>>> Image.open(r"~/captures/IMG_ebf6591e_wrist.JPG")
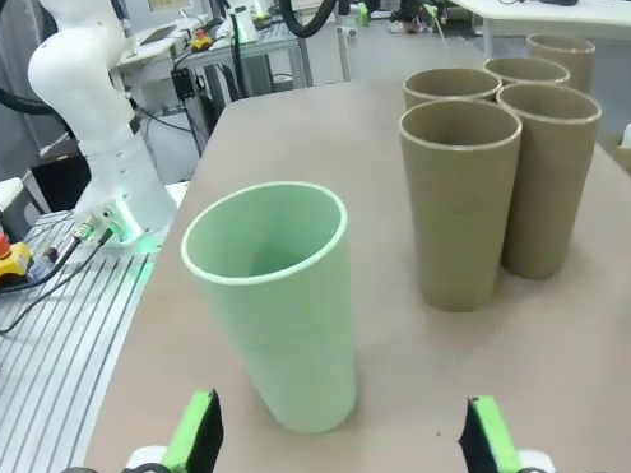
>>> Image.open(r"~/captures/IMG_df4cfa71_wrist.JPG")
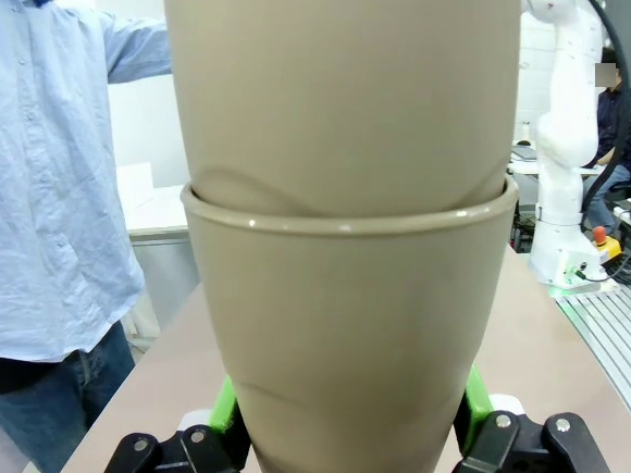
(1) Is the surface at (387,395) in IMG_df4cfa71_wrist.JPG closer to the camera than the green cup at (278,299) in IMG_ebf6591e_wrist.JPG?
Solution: yes
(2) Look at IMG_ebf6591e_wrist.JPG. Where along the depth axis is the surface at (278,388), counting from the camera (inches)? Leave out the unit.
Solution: 10.5
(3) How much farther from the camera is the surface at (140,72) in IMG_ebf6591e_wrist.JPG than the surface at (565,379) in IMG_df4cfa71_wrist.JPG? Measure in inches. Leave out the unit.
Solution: 74.7
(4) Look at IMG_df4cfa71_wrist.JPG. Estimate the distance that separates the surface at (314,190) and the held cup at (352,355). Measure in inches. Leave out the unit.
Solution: 1.3
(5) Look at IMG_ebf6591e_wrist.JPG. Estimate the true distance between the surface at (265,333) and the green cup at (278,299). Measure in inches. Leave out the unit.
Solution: 1.1
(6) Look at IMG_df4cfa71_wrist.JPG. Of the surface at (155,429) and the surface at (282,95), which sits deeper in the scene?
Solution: surface at (155,429)
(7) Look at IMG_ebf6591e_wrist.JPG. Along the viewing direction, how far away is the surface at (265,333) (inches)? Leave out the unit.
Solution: 9.0
